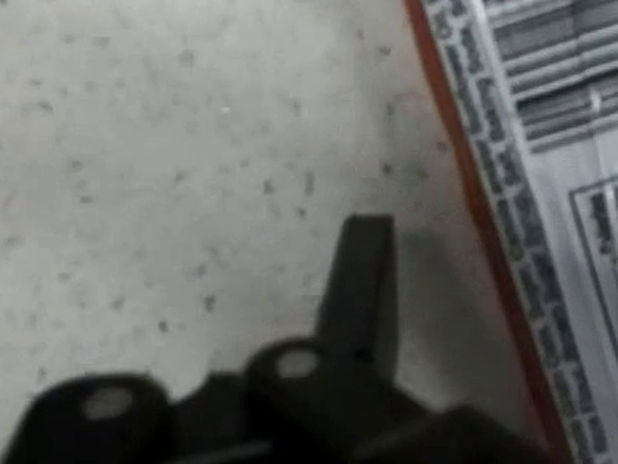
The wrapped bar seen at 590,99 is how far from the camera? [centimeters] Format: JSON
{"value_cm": 14.0}
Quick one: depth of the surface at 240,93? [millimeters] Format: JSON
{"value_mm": 179}
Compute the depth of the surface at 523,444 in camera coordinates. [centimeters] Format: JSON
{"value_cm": 9.3}
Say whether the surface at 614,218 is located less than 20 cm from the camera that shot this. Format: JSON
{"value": true}
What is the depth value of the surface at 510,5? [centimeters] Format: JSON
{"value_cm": 14.0}
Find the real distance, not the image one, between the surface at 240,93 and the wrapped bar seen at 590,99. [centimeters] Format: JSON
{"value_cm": 6.2}
